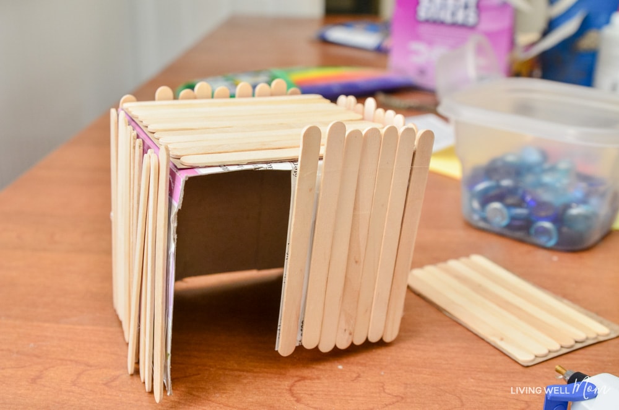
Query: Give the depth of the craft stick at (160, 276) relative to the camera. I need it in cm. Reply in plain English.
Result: 42.6 cm or so.
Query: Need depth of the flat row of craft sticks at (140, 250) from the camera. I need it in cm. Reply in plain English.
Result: Estimated at 44.1 cm.
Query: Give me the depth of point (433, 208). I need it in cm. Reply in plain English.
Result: 65.3 cm.
